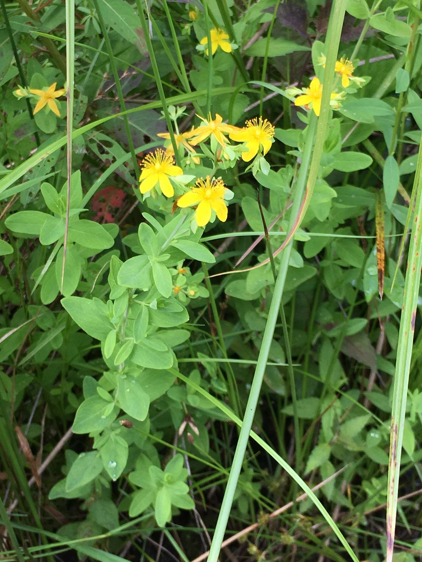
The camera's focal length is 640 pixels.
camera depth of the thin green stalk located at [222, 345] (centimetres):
36.7
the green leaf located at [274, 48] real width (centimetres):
1.1
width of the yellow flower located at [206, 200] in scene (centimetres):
2.2
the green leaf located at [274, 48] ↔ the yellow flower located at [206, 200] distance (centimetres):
14.8
